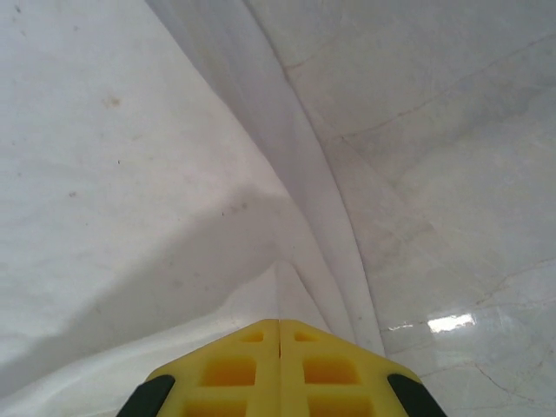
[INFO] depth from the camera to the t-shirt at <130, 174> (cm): 15.7
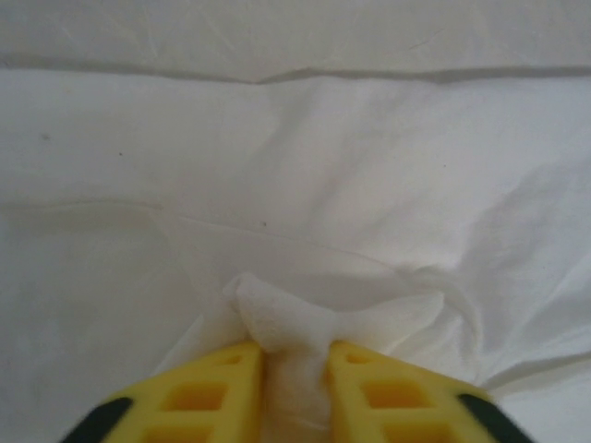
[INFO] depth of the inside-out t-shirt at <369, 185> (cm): 12.3
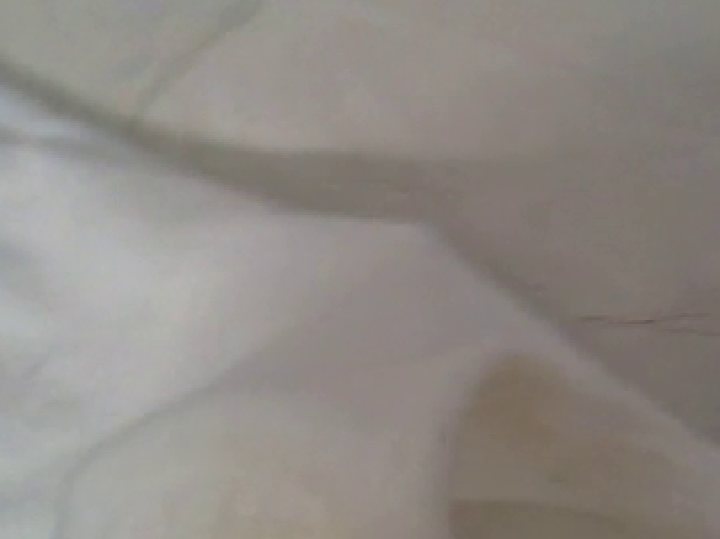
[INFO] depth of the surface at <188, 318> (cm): 18.0
